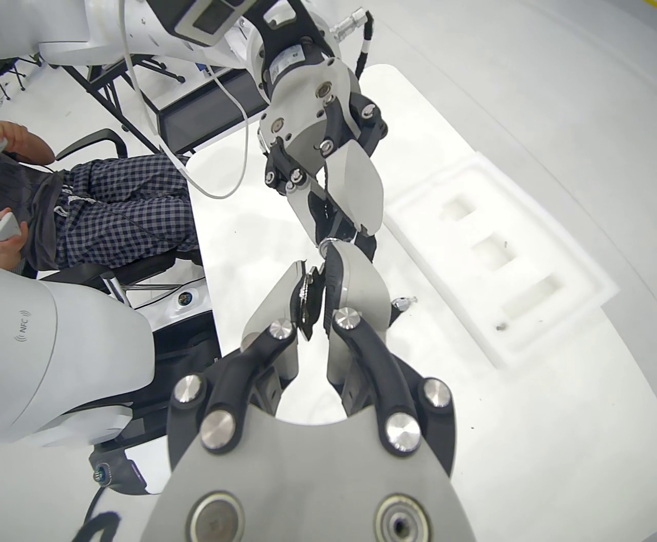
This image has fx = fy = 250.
Seen from the camera, the spot at (x=204, y=179) lies at a depth of 604 millimetres.
From where the picture was taken, the spot at (x=440, y=52) is about 1406 millimetres away.
Out of the spot at (x=281, y=341) and the spot at (x=289, y=252), the one further from the camera is the spot at (x=289, y=252).
